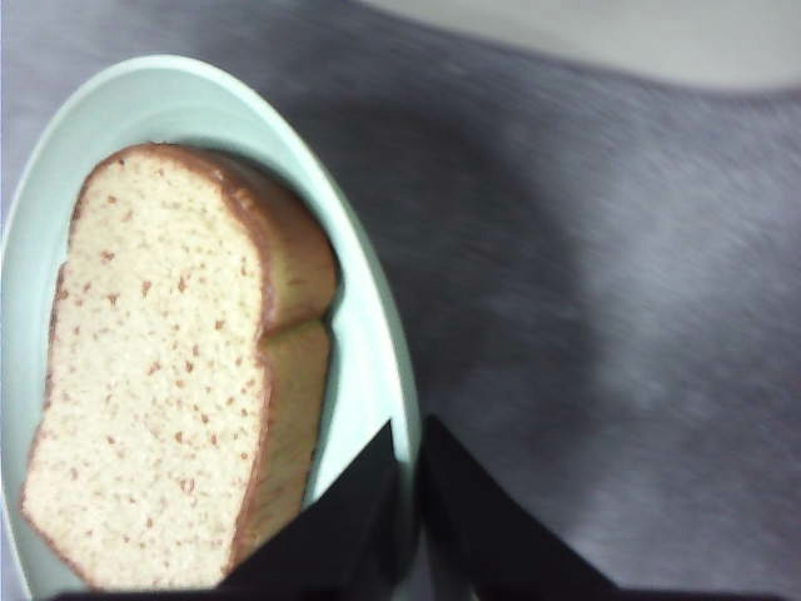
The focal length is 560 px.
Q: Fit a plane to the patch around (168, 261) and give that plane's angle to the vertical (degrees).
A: around 75 deg
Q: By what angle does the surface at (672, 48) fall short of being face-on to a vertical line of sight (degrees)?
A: around 75 deg
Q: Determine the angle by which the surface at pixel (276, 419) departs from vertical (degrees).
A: around 21 deg
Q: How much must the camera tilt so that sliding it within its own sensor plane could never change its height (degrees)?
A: around 29 deg
